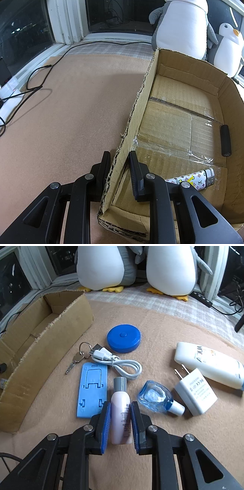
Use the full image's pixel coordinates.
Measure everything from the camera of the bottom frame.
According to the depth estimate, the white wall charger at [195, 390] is 114 mm from the camera.
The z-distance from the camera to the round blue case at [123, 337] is 169 mm.
